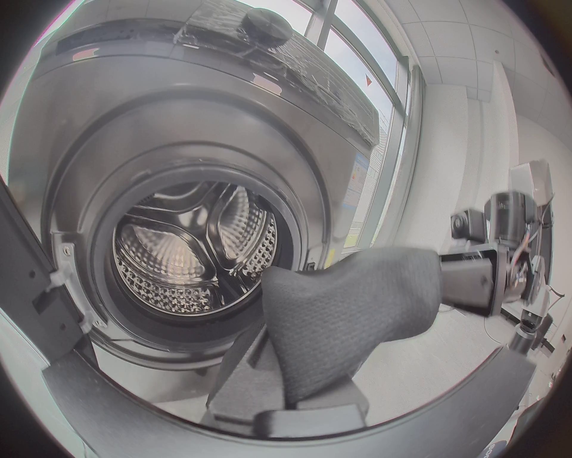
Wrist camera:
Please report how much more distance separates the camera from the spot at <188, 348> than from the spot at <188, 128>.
approx. 8.7 cm
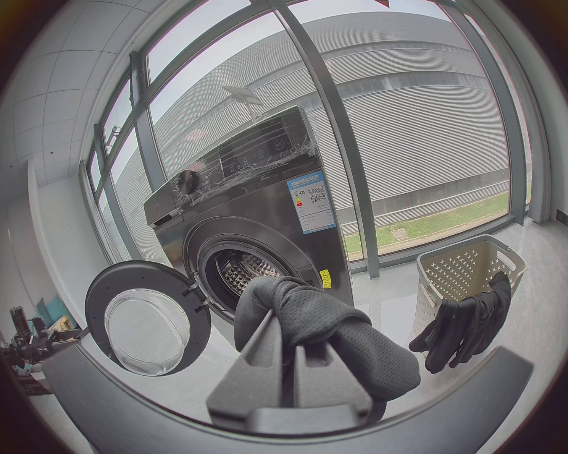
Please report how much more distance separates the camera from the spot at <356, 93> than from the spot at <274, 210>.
approx. 32.3 cm
